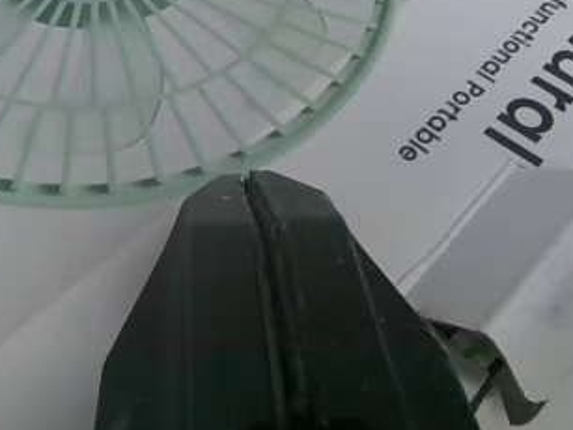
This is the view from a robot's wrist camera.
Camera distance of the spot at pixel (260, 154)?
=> 10.8cm
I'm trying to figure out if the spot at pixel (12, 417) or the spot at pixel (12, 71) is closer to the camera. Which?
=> The spot at pixel (12, 417)
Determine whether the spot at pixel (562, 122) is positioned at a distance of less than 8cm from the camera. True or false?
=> False
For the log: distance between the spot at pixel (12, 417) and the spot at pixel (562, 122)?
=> 8.8cm
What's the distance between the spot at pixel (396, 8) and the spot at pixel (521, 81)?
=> 2.4cm
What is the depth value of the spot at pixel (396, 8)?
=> 12.7cm
